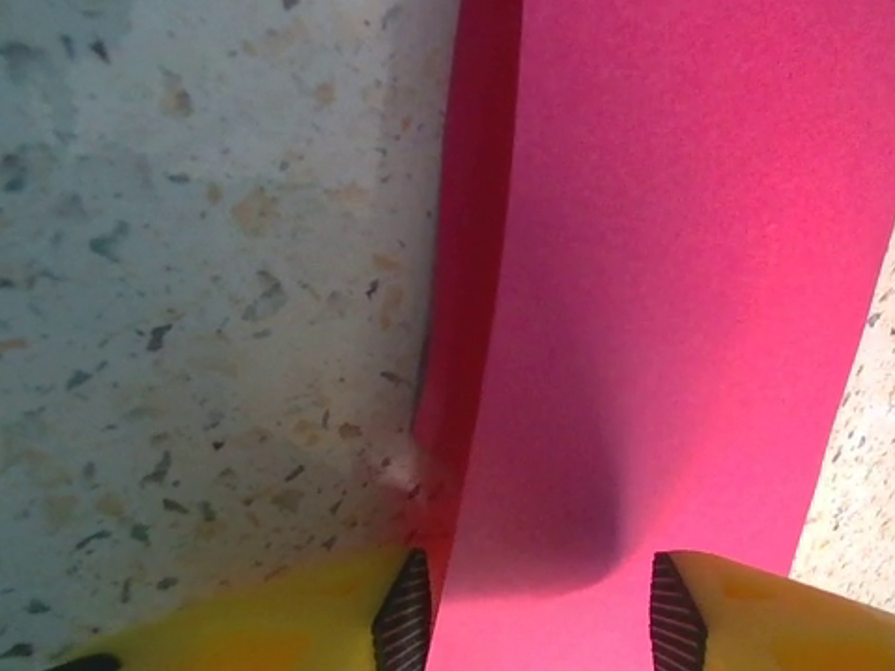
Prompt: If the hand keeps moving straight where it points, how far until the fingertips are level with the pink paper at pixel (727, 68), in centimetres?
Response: 2.9 cm

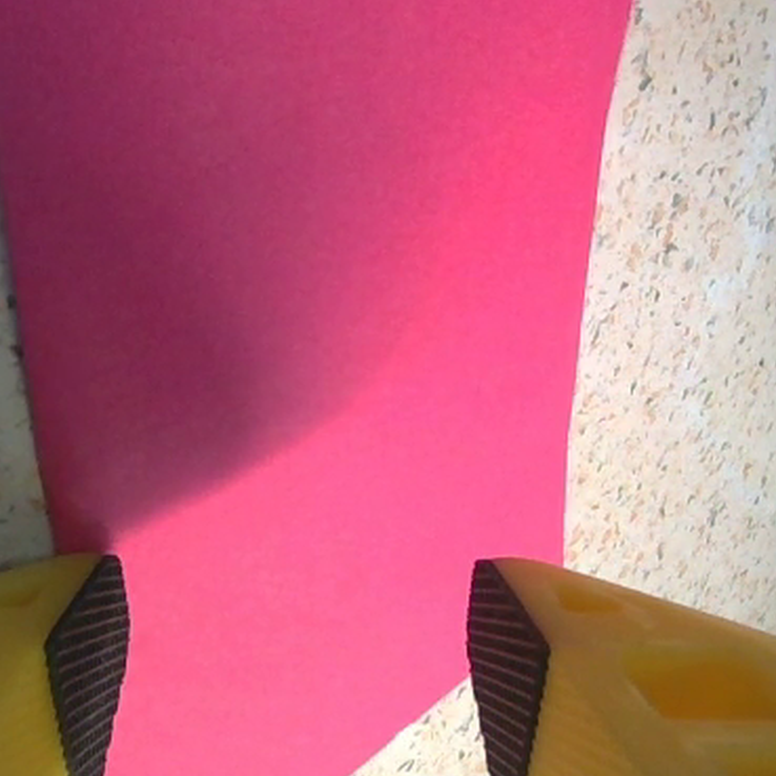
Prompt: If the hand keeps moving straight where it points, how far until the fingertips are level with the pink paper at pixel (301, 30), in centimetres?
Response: 2.3 cm

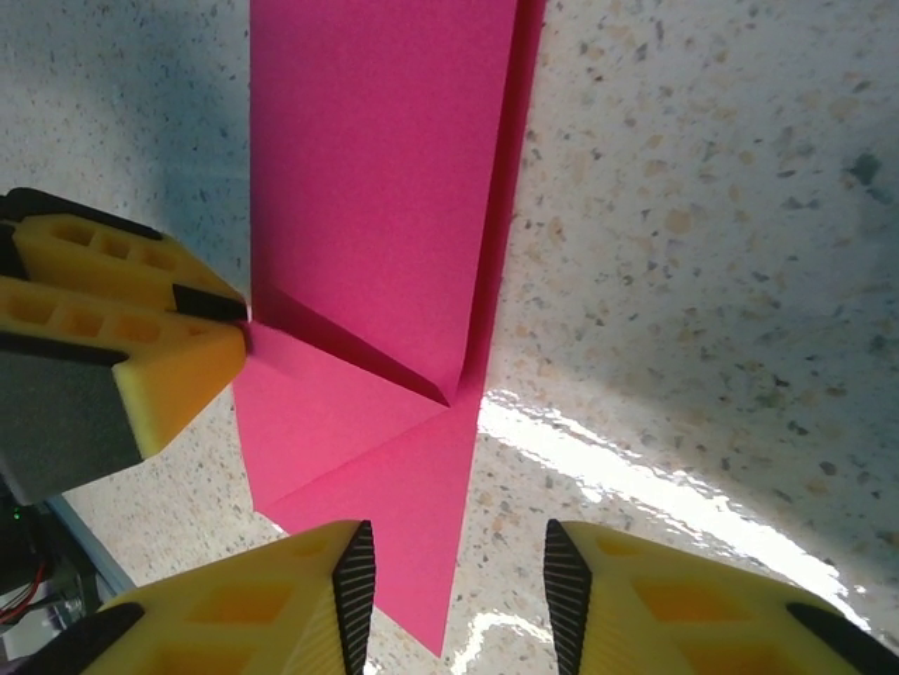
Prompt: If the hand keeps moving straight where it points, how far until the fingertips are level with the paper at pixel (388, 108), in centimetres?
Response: 7.5 cm

